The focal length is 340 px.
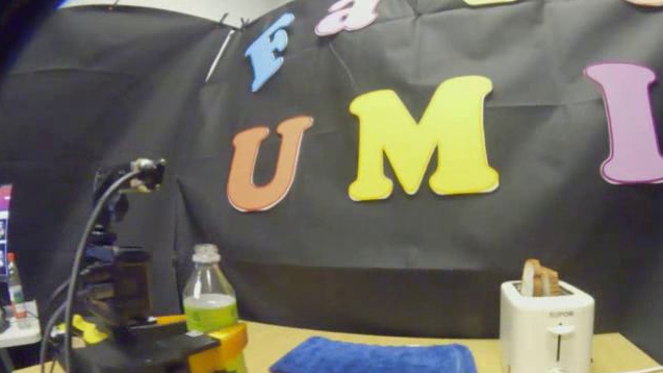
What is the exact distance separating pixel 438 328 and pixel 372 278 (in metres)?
0.20

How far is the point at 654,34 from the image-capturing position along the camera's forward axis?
1.402 feet

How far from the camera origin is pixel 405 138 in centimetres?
75.7

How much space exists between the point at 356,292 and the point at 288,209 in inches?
12.15

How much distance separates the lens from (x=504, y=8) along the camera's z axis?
2.323ft

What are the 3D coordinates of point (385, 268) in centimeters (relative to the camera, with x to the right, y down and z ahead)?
(11.5, 20.2, 70.5)

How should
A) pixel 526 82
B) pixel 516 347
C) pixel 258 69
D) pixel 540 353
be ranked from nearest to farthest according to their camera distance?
pixel 540 353
pixel 516 347
pixel 526 82
pixel 258 69

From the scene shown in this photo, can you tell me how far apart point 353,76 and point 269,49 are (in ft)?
1.72

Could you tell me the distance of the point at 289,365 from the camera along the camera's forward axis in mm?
535

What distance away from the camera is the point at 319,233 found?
0.82 meters

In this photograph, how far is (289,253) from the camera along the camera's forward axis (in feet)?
2.82

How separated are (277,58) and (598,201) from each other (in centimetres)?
113.5

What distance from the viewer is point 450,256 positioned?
630mm

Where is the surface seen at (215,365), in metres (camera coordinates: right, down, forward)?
(-0.132, 0.181, 0.275)

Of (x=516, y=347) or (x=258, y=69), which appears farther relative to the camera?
(x=258, y=69)

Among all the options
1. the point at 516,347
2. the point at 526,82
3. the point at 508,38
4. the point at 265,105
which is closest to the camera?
the point at 516,347

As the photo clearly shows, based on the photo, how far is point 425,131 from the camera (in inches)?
28.82

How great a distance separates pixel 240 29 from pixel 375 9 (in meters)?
0.79

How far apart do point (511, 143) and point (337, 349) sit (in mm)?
590

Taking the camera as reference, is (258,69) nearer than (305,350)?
No

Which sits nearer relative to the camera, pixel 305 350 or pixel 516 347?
pixel 516 347

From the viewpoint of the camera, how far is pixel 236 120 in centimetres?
115.9

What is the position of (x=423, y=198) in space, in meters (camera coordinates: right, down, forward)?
(0.195, 0.028, 0.695)
